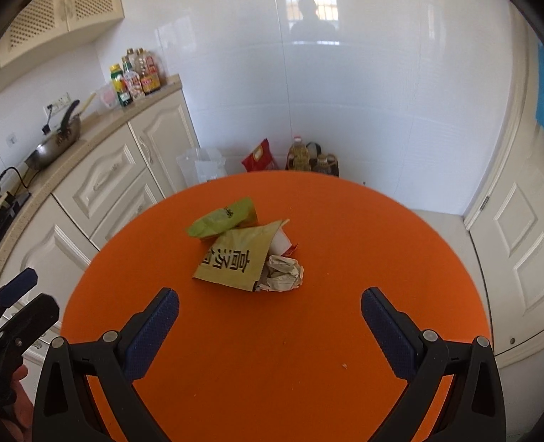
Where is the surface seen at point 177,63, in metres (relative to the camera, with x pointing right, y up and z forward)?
(-0.474, 0.800, 0.823)

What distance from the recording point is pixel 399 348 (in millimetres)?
64

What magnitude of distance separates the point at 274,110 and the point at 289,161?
270 millimetres

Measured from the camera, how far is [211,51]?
77.0 cm

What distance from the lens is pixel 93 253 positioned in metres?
0.581

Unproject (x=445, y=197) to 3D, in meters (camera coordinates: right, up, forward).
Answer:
(1.090, 0.157, 1.055)

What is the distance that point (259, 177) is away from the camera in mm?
356

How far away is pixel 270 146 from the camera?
1.126m

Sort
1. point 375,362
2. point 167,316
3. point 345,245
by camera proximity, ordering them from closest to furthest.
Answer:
point 167,316
point 375,362
point 345,245

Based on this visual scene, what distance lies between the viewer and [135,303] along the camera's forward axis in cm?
21.7

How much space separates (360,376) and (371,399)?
0.027 m

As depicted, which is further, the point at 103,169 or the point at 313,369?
the point at 103,169

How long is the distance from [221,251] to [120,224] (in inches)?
28.54

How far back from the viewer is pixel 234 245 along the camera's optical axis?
217 mm

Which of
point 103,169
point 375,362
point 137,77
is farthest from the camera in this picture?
point 137,77

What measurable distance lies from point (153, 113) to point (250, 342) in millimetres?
993

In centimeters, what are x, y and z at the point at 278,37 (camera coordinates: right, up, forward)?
(3.1, 78.0, 69.0)

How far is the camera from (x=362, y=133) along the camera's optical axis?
954 millimetres

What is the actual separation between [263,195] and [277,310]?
175 millimetres

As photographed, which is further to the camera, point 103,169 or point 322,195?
point 103,169

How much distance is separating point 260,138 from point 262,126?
66mm

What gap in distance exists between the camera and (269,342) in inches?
7.10

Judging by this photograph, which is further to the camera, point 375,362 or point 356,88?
point 356,88
